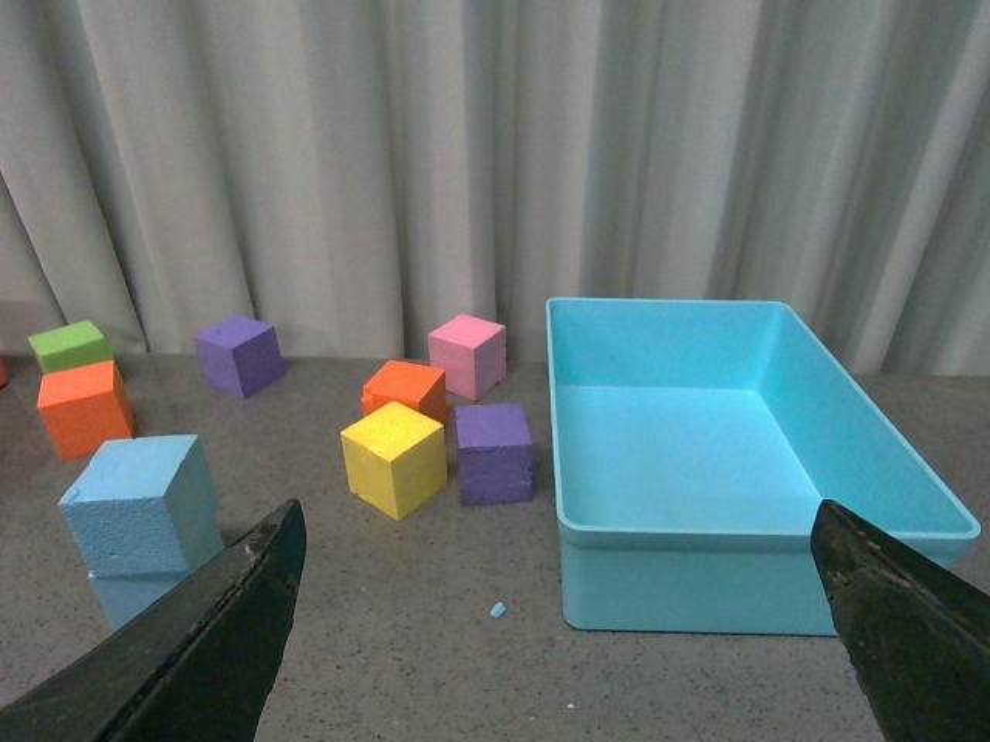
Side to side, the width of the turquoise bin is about 28.0 cm.
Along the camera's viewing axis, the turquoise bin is 37.0 cm out.
